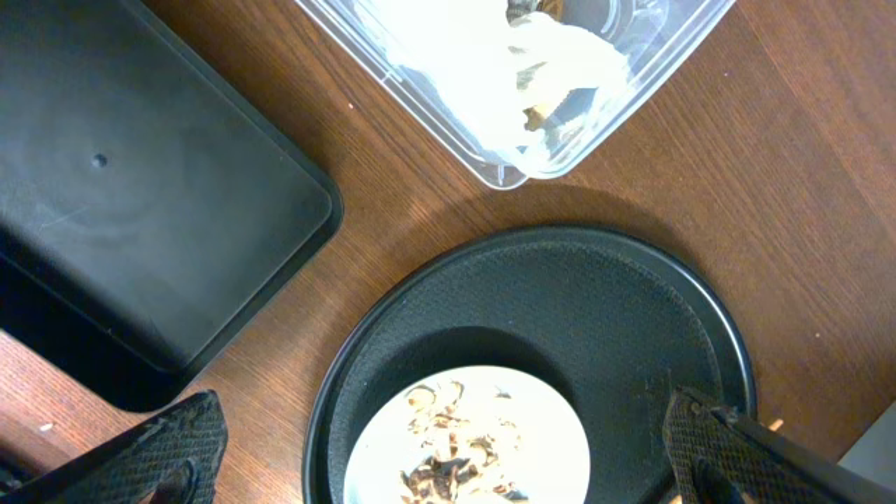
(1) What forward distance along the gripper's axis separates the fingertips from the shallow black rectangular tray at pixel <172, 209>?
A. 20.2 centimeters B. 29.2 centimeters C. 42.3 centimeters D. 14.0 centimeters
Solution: A. 20.2 centimeters
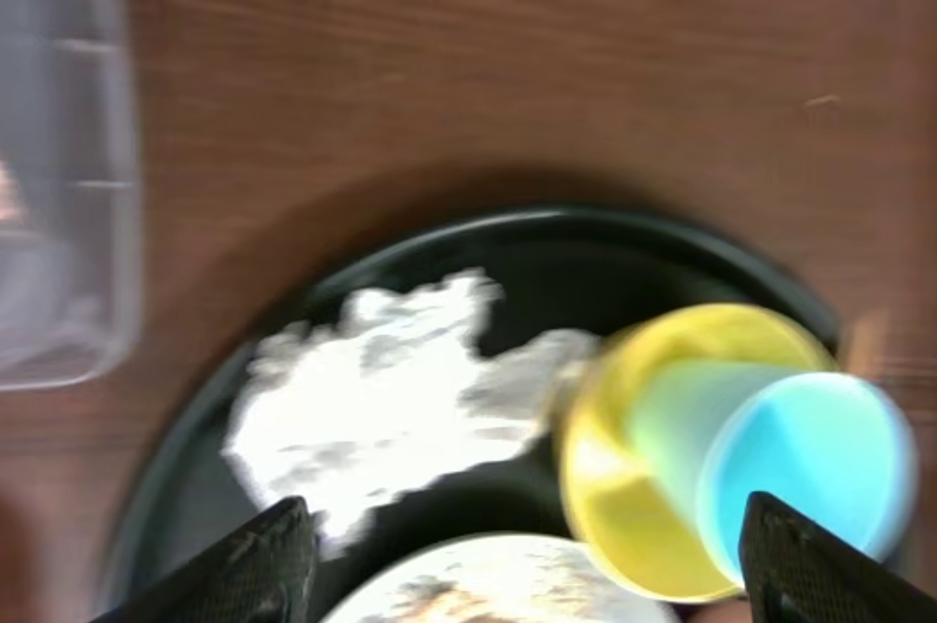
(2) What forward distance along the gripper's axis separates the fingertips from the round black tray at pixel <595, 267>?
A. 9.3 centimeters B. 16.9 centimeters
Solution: B. 16.9 centimeters
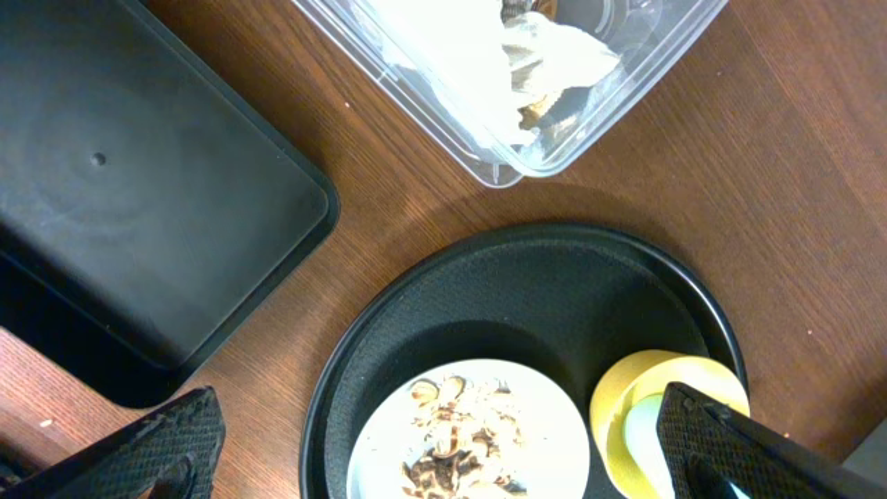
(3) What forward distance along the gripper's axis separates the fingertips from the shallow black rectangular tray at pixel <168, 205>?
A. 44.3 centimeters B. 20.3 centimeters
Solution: B. 20.3 centimeters
